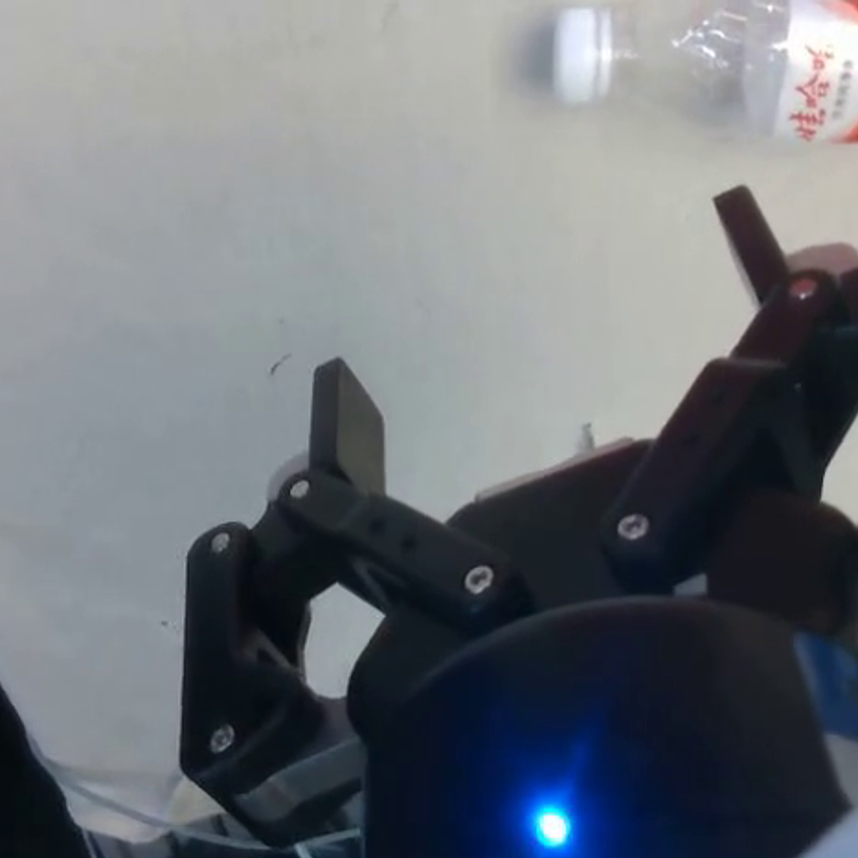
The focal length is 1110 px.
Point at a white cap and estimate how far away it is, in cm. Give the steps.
Position in the image: (583, 50)
Opposite edges: (553, 56), (612, 56)
Size in the image = 612 - 553 = 59 px
Physical size ≈ 2.0 cm
Depth = focal length * physical size / size in the image = 1110 * 2.0 / 59 = 37.6 cm
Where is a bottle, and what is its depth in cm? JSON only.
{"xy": [847, 72], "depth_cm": 36.6}
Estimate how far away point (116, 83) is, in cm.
44.7
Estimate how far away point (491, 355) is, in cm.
52.6
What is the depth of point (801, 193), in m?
0.47
